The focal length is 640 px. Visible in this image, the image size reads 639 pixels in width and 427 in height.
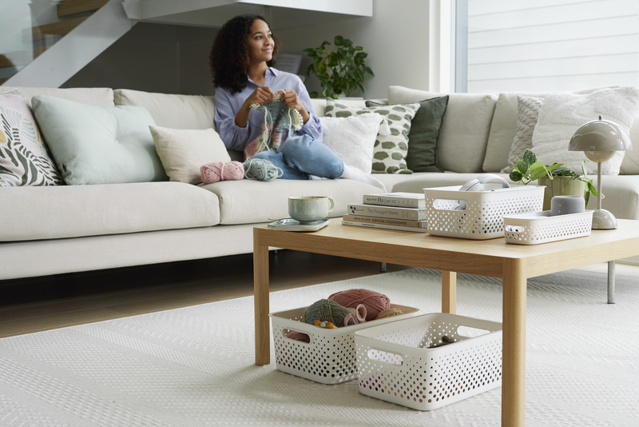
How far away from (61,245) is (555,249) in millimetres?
1659

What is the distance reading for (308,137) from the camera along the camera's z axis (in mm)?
3098

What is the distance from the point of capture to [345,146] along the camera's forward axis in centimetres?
346

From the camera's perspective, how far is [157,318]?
2236mm

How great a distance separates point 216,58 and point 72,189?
146 centimetres

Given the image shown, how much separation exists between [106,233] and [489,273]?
155 cm

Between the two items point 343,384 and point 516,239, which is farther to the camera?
point 343,384

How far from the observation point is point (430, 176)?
315 cm

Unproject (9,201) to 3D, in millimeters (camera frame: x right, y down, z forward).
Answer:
(-1010, -38, 2068)

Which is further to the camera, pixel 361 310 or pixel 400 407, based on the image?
pixel 361 310

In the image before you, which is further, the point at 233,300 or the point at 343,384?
the point at 233,300

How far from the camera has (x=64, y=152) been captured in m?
2.60

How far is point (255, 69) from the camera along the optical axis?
348cm

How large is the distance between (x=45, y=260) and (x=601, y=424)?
1.76 metres

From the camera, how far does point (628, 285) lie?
105 inches

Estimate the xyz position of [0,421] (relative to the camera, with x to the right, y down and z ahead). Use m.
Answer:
(-0.67, 0.44, 1.33)

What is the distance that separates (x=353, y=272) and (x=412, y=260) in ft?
6.01

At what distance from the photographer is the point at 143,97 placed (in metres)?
3.21

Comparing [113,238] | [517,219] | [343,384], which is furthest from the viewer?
[113,238]

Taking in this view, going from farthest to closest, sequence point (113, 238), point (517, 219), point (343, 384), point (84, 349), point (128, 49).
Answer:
point (128, 49), point (113, 238), point (84, 349), point (343, 384), point (517, 219)

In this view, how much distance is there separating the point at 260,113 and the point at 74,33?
2.14 m

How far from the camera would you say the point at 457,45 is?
4.59 meters

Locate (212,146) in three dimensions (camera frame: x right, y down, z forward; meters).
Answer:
(-0.51, -0.32, 3.00)
